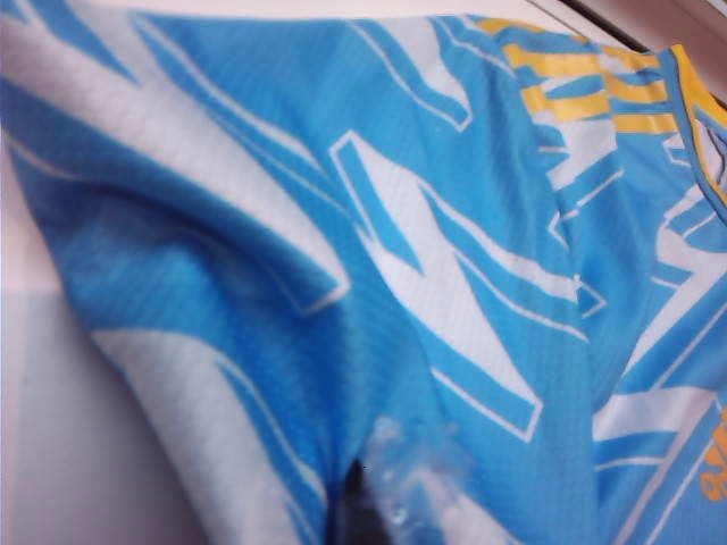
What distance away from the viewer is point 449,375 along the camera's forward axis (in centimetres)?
13.6

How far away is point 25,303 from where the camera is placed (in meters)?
0.09

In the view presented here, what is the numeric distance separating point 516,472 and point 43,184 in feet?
0.41

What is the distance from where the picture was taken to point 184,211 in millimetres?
102

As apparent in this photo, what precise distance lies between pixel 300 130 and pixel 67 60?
5.5 centimetres

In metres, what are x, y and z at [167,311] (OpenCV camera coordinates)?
(-0.038, 0.007, 0.096)

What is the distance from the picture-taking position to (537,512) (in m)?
0.13

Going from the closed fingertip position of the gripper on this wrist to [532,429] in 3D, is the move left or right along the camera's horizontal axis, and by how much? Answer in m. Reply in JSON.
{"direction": "right", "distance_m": 0.053}

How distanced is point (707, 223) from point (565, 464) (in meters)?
0.18

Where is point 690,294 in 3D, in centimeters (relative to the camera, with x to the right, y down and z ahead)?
(13.5, 0.9, 22.1)

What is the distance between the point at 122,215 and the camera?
0.10 metres

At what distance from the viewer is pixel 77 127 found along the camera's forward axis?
99 mm

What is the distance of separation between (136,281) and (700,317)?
8.64 inches

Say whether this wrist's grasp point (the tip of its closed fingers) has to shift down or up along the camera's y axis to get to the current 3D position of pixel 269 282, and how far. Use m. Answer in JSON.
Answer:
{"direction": "up", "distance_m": 0.036}

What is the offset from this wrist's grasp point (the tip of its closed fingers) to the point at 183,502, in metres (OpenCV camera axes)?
(-0.026, 0.005, 0.002)

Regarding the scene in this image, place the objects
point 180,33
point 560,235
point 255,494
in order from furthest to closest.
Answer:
1. point 560,235
2. point 180,33
3. point 255,494

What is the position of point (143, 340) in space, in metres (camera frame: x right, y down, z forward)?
(-0.042, 0.012, 0.094)

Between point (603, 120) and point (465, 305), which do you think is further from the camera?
point (603, 120)

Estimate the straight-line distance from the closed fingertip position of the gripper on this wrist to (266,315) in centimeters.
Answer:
3.4

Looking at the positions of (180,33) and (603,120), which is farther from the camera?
(603,120)

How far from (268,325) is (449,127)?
0.10 meters

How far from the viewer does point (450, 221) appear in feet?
0.53

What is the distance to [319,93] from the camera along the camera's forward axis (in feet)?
0.49

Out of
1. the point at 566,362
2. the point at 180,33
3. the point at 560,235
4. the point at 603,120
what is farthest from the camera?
the point at 603,120

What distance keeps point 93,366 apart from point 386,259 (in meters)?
0.07

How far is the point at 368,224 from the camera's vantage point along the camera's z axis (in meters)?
0.14

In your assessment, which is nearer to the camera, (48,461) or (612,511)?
(48,461)
